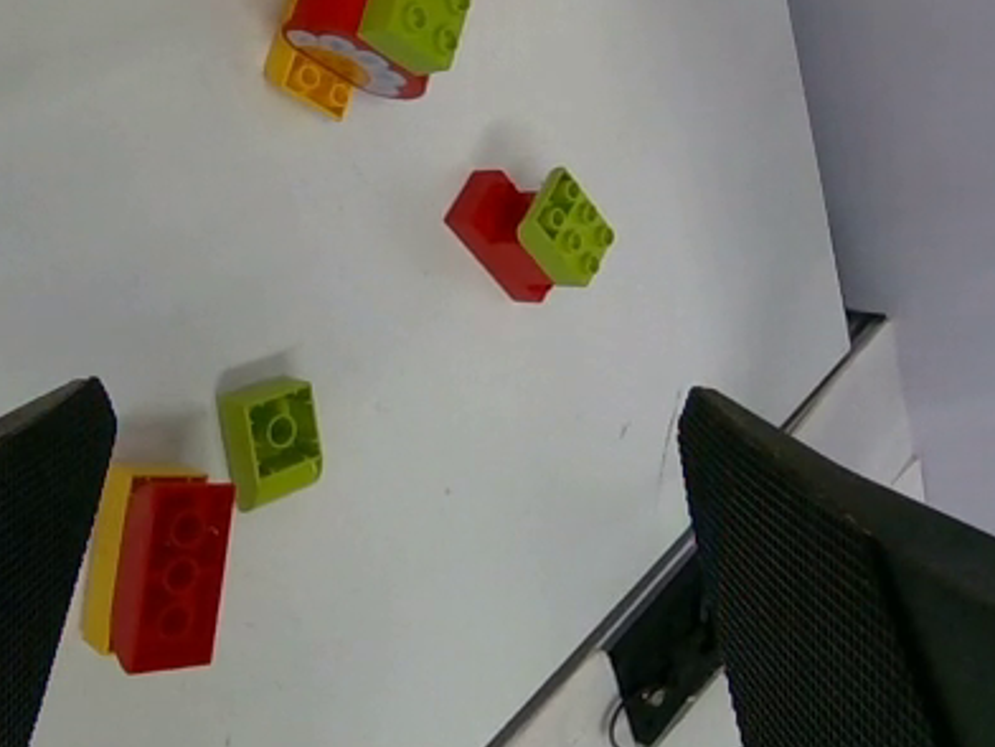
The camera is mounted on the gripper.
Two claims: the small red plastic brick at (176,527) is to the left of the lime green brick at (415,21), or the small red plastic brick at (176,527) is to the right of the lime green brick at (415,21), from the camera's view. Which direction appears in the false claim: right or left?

Right

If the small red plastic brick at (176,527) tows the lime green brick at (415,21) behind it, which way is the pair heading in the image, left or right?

Left

